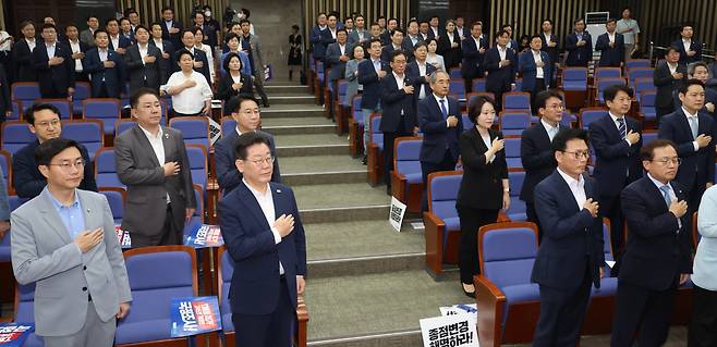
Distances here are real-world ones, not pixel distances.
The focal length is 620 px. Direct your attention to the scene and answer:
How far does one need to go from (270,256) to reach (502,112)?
438cm

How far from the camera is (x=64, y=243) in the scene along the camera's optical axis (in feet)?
7.81

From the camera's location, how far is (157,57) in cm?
687

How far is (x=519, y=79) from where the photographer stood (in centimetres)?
864

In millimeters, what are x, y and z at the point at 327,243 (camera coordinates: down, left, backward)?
(551, 245, -4863)

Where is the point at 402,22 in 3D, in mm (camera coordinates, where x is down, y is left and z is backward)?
(-2863, -834, -11633)

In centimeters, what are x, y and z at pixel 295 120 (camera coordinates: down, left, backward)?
(-69, 81, -798)

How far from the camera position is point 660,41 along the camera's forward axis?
11617mm

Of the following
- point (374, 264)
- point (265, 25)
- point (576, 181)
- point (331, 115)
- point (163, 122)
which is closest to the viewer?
point (576, 181)

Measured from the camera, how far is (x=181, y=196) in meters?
3.62

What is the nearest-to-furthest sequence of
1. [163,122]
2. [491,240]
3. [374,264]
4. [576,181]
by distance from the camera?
[576,181] → [491,240] → [374,264] → [163,122]

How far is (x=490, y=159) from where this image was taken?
380 centimetres

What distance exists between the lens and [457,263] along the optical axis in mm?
4484

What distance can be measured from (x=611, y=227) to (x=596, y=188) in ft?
5.24

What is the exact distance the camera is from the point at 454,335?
343 centimetres

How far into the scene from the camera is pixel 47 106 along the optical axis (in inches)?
140

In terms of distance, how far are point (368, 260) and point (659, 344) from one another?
1998 mm

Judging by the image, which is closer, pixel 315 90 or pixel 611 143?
pixel 611 143

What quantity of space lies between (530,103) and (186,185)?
5164mm

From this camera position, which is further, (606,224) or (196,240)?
(606,224)

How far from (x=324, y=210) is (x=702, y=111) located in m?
3.14

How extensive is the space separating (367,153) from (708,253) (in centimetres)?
358

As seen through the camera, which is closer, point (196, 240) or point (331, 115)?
point (196, 240)
